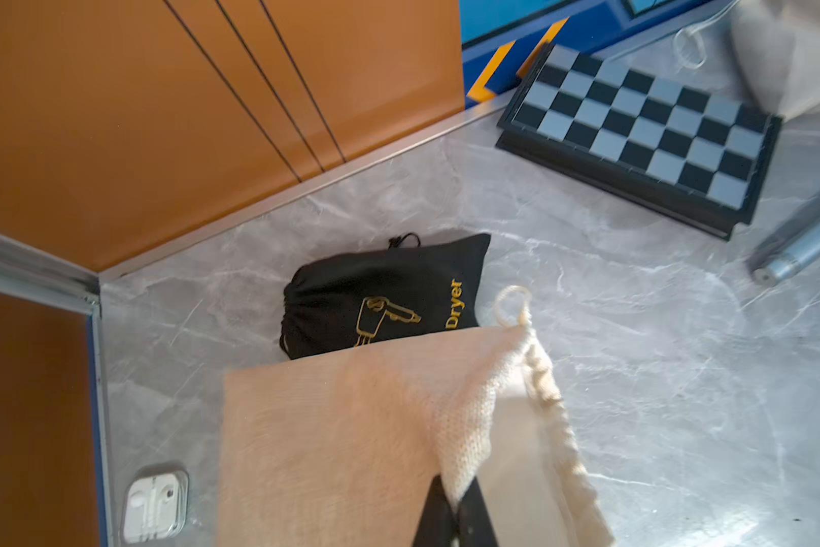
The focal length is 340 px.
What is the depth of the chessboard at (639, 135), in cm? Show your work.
True size: about 31.4 cm
Edge pixels: (517, 90), (762, 181)
Size in the image = sqrt((762 - 517)^2 + (181 - 90)^2) = 261 px
Depth = focal length * true size / size in the image = 340 * 31.4 / 261 = 40.9 cm
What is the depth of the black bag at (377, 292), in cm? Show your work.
True size: about 20.4 cm
Edge pixels: (285, 309), (481, 274)
Size in the image = sqrt((481 - 285)^2 + (309 - 274)^2) = 199 px
Depth = focal length * true size / size in the image = 340 * 20.4 / 199 = 34.9 cm
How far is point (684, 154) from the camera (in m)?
0.416
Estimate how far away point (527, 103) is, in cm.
45.8
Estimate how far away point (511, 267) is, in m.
0.429
